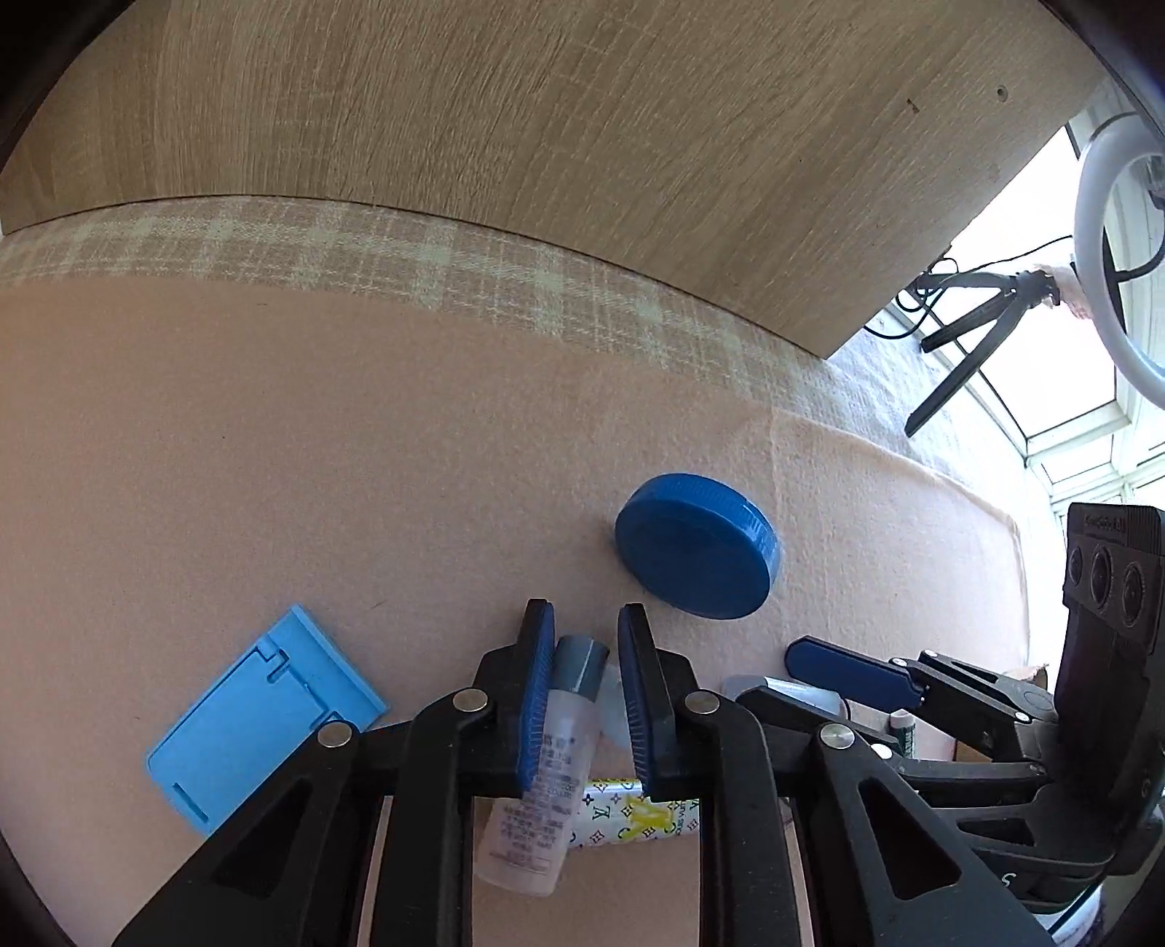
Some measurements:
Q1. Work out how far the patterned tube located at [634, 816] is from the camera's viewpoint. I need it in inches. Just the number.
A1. 4.3

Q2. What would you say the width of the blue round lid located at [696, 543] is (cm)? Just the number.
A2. 4.6

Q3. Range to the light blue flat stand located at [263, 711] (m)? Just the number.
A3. 0.083

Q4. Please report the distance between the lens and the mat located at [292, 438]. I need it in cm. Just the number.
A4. 11.0

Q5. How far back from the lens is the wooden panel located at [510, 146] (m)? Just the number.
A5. 0.128

